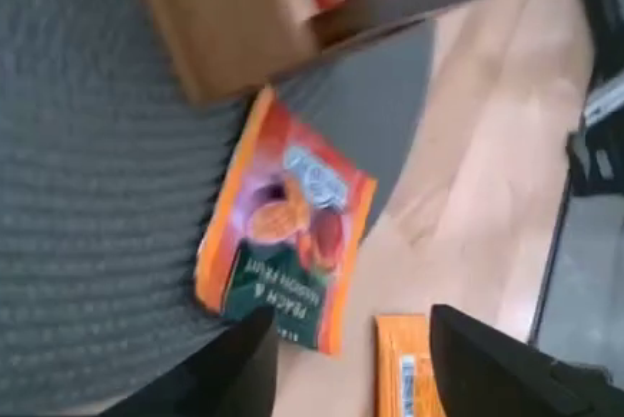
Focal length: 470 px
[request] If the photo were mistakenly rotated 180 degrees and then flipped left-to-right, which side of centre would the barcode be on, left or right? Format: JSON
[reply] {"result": "right"}
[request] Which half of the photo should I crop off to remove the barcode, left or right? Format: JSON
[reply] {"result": "right"}
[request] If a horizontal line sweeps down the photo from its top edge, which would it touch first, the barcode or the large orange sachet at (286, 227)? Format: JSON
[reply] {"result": "the large orange sachet"}
